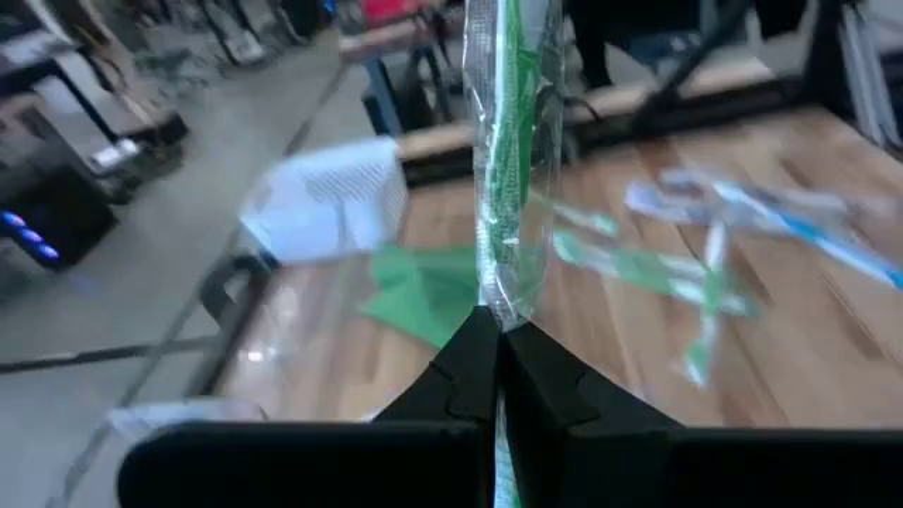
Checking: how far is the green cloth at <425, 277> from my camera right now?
462 mm
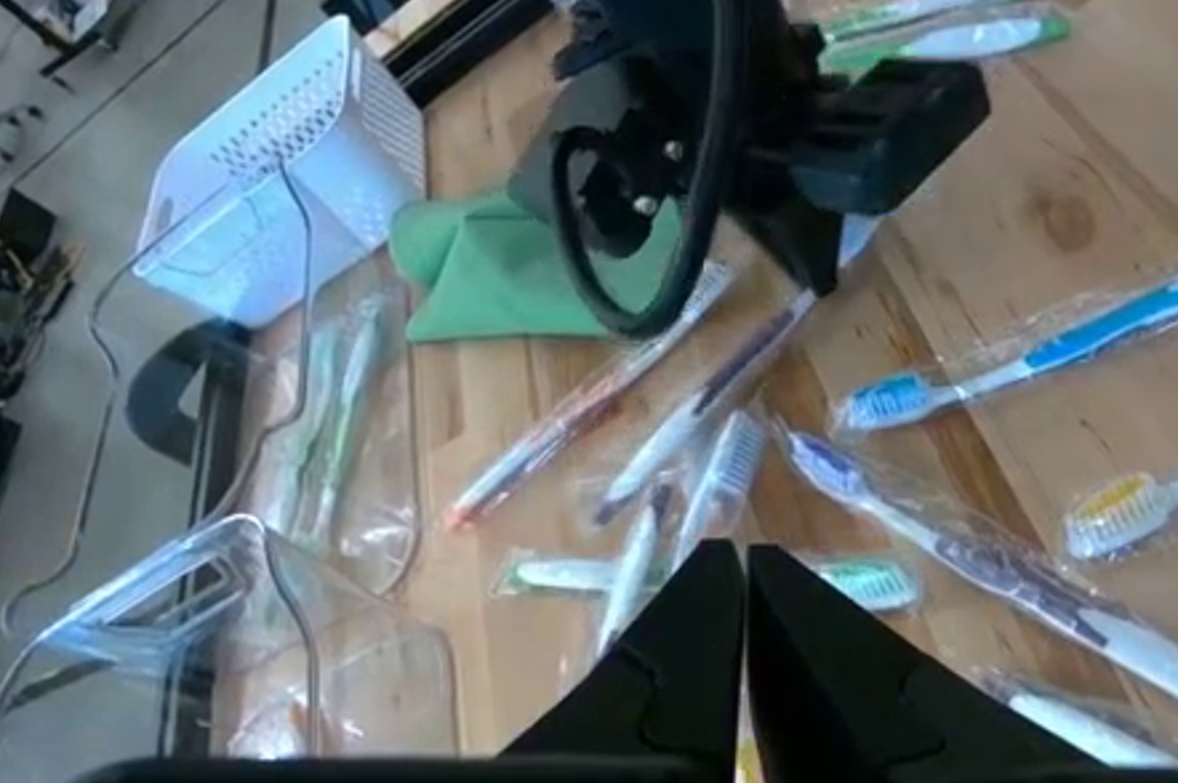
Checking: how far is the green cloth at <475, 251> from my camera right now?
455 mm
